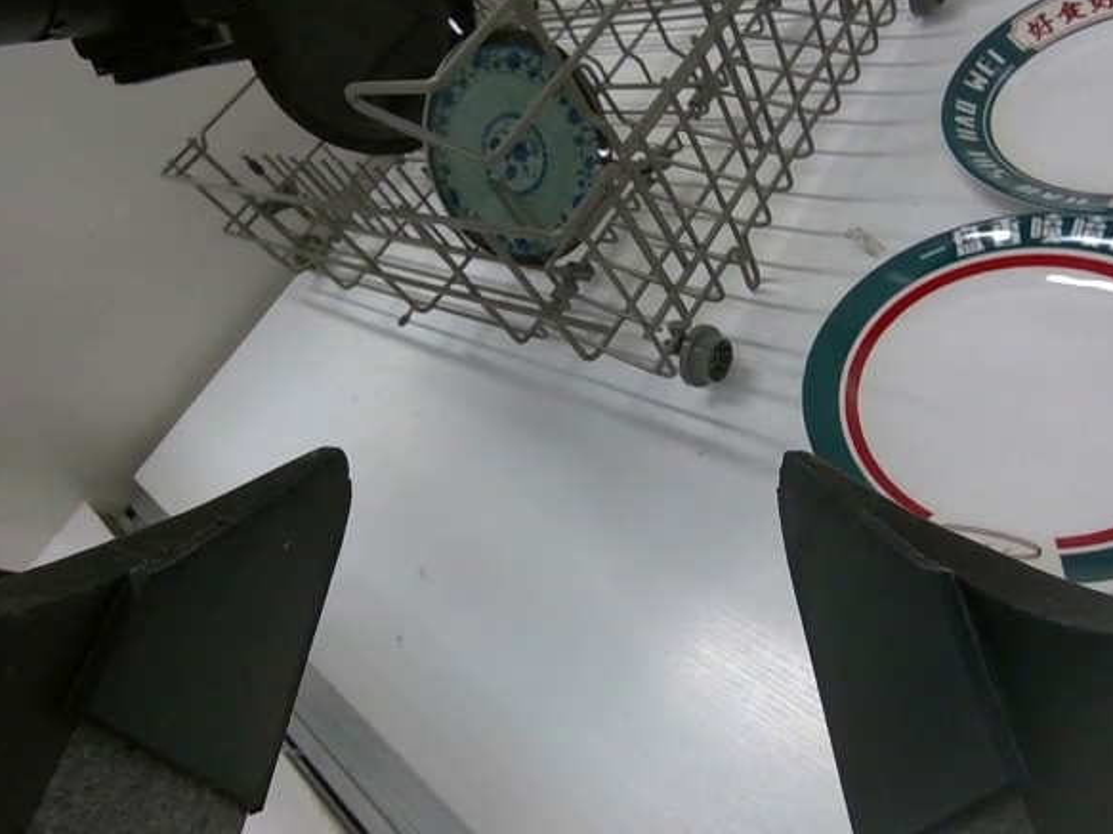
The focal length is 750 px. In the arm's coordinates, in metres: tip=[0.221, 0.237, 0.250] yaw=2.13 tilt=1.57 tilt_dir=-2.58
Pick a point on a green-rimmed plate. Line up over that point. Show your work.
Green-rimmed plate: pixel (1031, 396)
Where the gripper would land: (847, 737)
Error right in the picture ≈ 0.114 m
Error up in the picture ≈ 0.131 m
Picture right, in the arm's axes = (cos(yaw), sin(yaw)) = (cos(2.13), sin(2.13)) = (-0.531, 0.848)
Picture up, in the arm's axes = (-sin(yaw), cos(yaw)) = (-0.848, -0.531)
Move = error right × picture right + error up × picture up = 0.114 × (-0.531, 0.848) + 0.131 × (-0.848, -0.531) = (-0.172, 0.027) m
Goal = tip + move = (0.221, 0.237) + (-0.172, 0.027) = (0.049, 0.264) m
Length of the move = √((-0.172)² + 0.027²) = 0.174 m
Lined up before the move (within 0.02 m)? 0.174 ≥ 0.02, so no
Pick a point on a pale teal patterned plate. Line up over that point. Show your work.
Pale teal patterned plate: pixel (516, 138)
Where the gripper would land: (847, 737)
Error right in the picture ≈ -0.041 m
Error up in the picture ≈ 0.176 m
Picture right, in the arm's axes = (cos(yaw), sin(yaw)) = (cos(2.13), sin(2.13)) = (-0.531, 0.848)
Picture up, in the arm's axes = (-sin(yaw), cos(yaw)) = (-0.848, -0.531)
Move = error right × picture right + error up × picture up = -0.041 × (-0.531, 0.848) + 0.176 × (-0.848, -0.531) = (-0.127, -0.128) m
Goal = tip + move = (0.221, 0.237) + (-0.127, -0.128) = (0.094, 0.109) m
Length of the move = √((-0.127)² + (-0.128)²) = 0.180 m
Lined up before the move (within 0.02 m)? 0.180 ≥ 0.02, so no
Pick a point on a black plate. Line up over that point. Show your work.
Black plate: pixel (354, 23)
Where the gripper would land: (847, 737)
Error right in the picture ≈ -0.171 m
Error up in the picture ≈ 0.386 m
Picture right, in the arm's axes = (cos(yaw), sin(yaw)) = (cos(2.13), sin(2.13)) = (-0.531, 0.848)
Picture up, in the arm's axes = (-sin(yaw), cos(yaw)) = (-0.848, -0.531)
Move = error right × picture right + error up × picture up = -0.171 × (-0.531, 0.848) + 0.386 × (-0.848, -0.531) = (-0.237, -0.350) m
Goal = tip + move = (0.221, 0.237) + (-0.237, -0.350) = (-0.016, -0.113) m
Length of the move = √((-0.237)² + (-0.350)²) = 0.423 m
Lined up before the move (within 0.02 m)? 0.423 ≥ 0.02, so no
